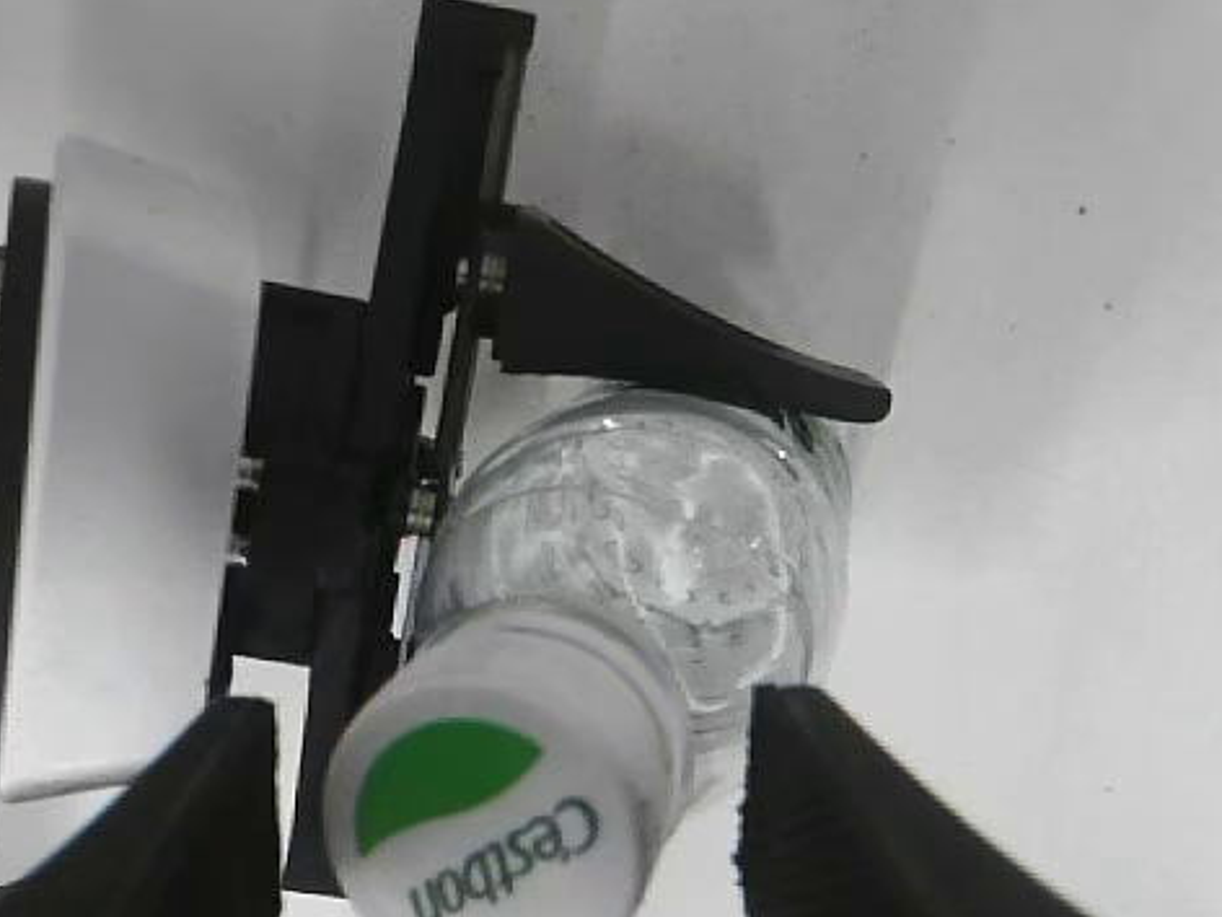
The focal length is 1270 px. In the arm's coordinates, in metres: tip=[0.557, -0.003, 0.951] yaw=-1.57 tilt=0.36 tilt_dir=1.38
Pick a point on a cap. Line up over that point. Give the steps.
Cap: pixel (498, 814)
Going straight down, the gripper lands at: (519, 778)
Gap right in the picture ~ -0.002 m
Gap up in the picture ~ -0.004 m
Picture right, in the arm's axes = (cos(yaw), sin(yaw)) = (cos(-1.57), sin(-1.57)) = (0.001, -1.000)
Picture up, in the arm's axes = (-sin(yaw), cos(yaw)) = (1.000, 0.001)
Move = gap right * picture right + gap up * picture up = -0.002 * (0.001, -1.000) + (-0.004) * (1.000, 0.001) = (-0.004, 0.002) m
Goal = tip + move = (0.557, -0.003) + (-0.004, 0.002) = (0.553, -0.001) m
Length of the move = sqrt((-0.004)**2 + 0.002**2) = 0.004 m
Lined up before the move (within 0.02 m)? 0.004 < 0.02, so yes
